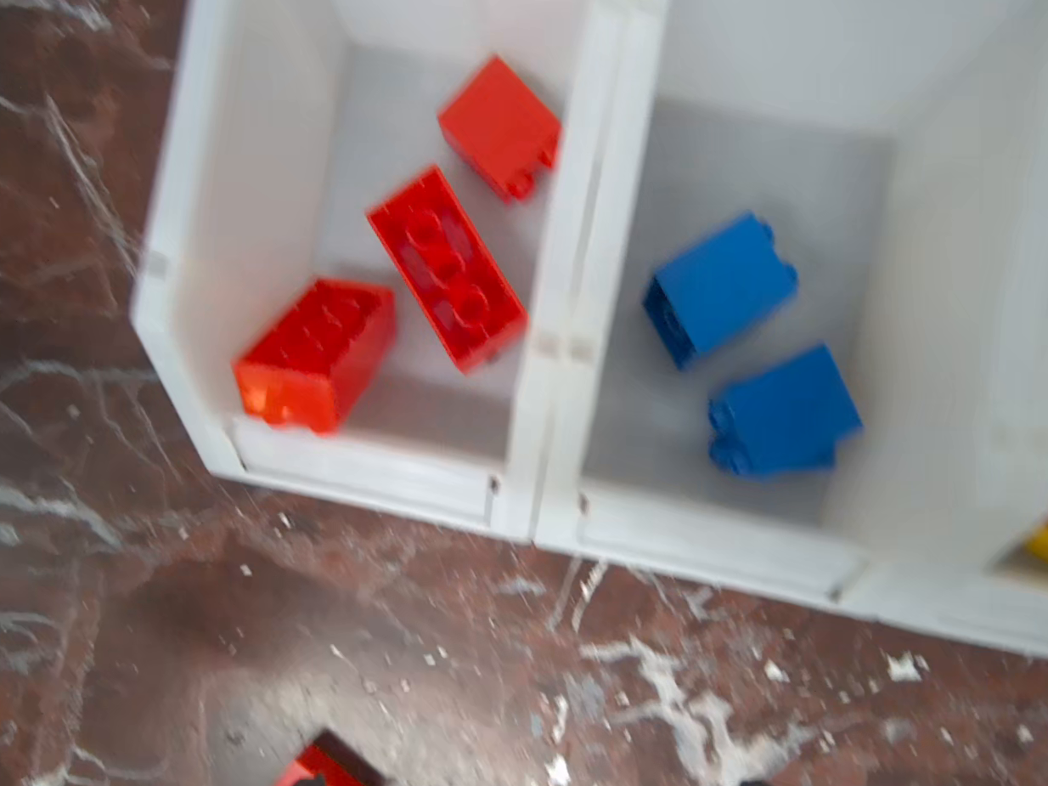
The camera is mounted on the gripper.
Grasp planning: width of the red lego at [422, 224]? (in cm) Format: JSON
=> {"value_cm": 3.1}
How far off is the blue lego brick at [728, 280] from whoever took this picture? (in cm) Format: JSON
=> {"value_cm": 19.5}
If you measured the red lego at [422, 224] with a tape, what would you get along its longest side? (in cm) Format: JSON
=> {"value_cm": 6.8}
